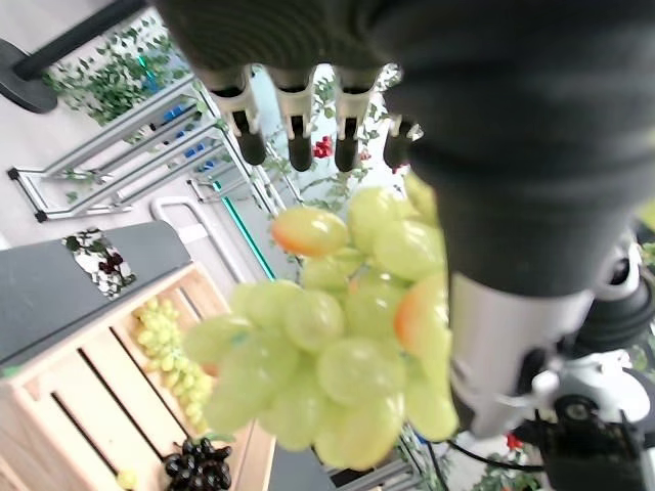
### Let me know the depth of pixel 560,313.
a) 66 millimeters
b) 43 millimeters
a) 66 millimeters

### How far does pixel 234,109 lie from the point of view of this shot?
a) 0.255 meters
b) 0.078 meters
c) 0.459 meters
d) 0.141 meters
d) 0.141 meters

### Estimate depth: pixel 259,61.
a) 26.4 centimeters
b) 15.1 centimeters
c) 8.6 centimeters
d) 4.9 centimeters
c) 8.6 centimeters

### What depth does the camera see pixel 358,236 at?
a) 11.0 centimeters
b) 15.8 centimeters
b) 15.8 centimeters

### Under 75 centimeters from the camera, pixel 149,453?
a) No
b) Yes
b) Yes

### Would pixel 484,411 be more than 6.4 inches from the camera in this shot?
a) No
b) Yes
a) No

